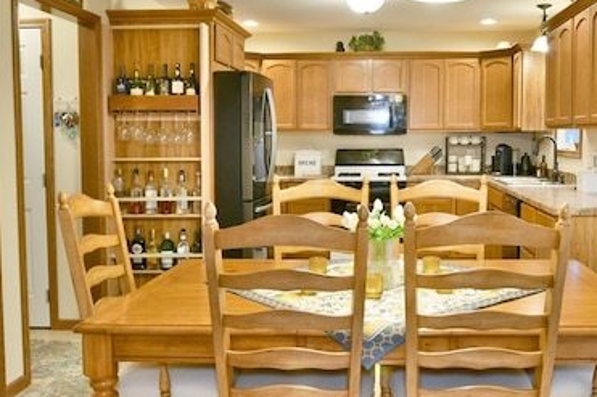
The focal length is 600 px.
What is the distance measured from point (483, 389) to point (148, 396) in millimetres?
1004

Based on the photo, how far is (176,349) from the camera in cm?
175

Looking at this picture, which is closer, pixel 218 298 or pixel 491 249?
pixel 218 298

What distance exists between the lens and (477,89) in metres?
5.67

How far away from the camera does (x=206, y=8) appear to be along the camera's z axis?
4.05 meters

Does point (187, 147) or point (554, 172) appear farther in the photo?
point (554, 172)

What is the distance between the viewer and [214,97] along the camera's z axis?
4161 millimetres

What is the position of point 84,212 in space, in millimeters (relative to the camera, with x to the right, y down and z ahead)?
(-722, 46, 2132)

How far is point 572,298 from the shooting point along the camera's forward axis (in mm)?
1864

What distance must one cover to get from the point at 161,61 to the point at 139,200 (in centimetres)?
96

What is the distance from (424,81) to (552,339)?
455 centimetres

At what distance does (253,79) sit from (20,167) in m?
1.61

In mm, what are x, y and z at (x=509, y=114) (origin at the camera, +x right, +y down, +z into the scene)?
(2041, -809, 5592)

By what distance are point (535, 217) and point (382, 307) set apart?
7.80ft

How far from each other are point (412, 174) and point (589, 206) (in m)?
2.77

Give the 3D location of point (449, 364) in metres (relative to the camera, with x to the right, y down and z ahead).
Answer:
(0.40, 0.43, 1.55)

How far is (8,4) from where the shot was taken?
308cm

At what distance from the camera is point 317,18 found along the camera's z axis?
5344mm

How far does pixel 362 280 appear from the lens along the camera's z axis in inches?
57.7

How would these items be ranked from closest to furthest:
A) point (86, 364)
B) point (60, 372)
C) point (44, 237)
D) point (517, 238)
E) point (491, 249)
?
point (517, 238)
point (86, 364)
point (60, 372)
point (44, 237)
point (491, 249)

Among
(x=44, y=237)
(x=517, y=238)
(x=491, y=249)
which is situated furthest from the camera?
(x=491, y=249)

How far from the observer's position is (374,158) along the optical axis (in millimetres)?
5995
